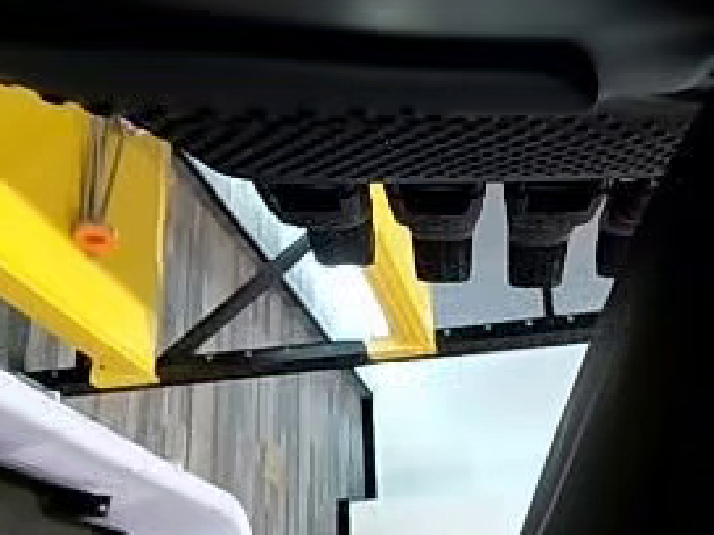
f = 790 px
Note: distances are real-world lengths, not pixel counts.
Q: How far is the spot at pixel (620, 426) away from the spot at pixel (376, 153)?
A: Around 4.0 centimeters, point to point.
Q: How far is the spot at pixel (80, 93) away from the spot at pixel (565, 515)?
A: Around 5.4 centimeters, point to point.
Q: How far is the spot at pixel (19, 528) away from the spot at pixel (345, 239)?
A: Around 36.4 centimeters, point to point.
Q: Please report the distance between the lens and the spot at pixel (345, 239).
A: Maybe 14.1 centimeters.
Q: Tell me how far into the scene the spot at pixel (376, 153) sits, measured from the camera.
A: About 8.6 centimeters from the camera.
Q: Determine whether the spot at pixel (565, 515) is positioned farther from the camera than the spot at pixel (19, 528).
A: nope
Q: Give the depth of the spot at pixel (290, 3) relative to the camera.
A: Depth: 5.8 centimeters.
Q: depth of the spot at pixel (620, 426)
A: Somewhere near 6.2 centimeters.
